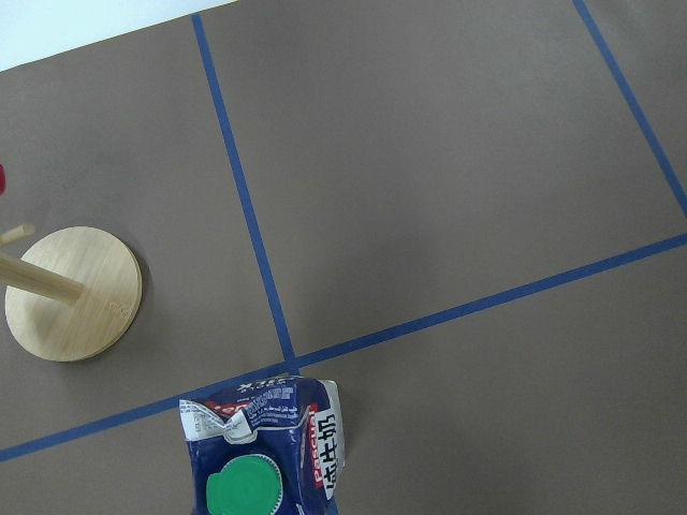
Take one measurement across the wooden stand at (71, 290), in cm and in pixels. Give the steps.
Physical span ≈ 12.6 cm
Endpoints: (57, 231), (88, 356)
Span in pixels = √((88 − 57)² + (356 − 231)²) = 129 px
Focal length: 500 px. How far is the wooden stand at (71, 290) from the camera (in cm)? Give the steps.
Depth = focal length × physical span / span in pixels = 500 × 12.6 / 129 = 48.8 cm
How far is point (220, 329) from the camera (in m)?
0.46
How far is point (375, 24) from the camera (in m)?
0.54
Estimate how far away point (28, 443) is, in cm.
44.4
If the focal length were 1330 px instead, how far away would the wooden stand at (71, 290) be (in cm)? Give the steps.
Depth = focal length × physical span / span in pixels = 1330 × 12.6 / 129 = 129.9 cm
